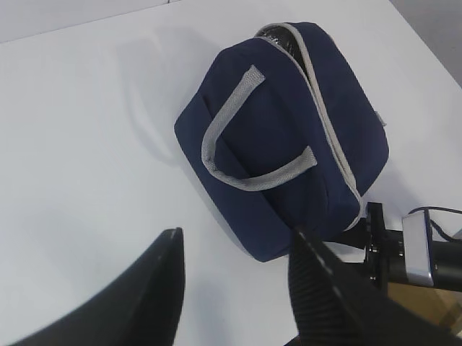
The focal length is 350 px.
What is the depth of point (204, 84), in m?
0.418
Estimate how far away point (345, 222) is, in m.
0.375
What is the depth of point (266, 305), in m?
0.480
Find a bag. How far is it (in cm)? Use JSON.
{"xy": [279, 131], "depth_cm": 36.2}
